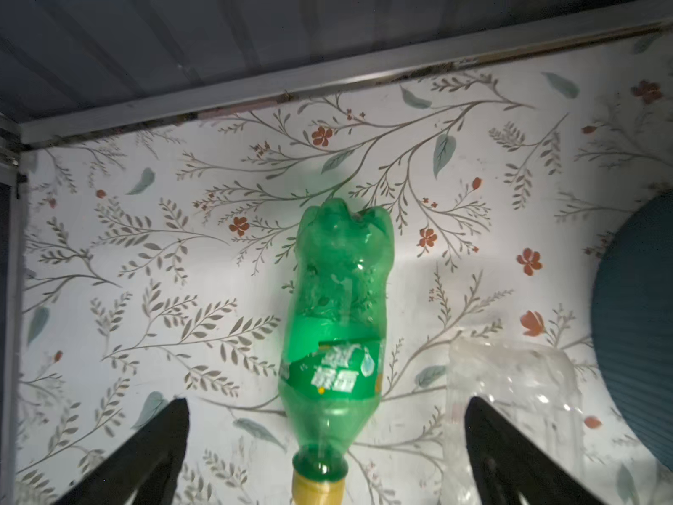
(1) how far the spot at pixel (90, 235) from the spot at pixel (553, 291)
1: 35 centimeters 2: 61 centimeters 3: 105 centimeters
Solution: 1
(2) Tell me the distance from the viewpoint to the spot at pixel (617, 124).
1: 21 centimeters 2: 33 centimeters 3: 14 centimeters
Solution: 1
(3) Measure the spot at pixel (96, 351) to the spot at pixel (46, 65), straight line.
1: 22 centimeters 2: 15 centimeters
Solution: 1
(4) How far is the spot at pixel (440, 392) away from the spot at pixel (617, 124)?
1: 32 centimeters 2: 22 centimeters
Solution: 2
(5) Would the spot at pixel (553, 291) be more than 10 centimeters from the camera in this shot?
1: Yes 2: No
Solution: 1
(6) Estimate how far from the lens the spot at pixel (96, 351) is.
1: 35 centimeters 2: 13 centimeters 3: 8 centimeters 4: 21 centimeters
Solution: 4
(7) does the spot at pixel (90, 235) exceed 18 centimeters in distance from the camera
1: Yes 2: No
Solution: 1
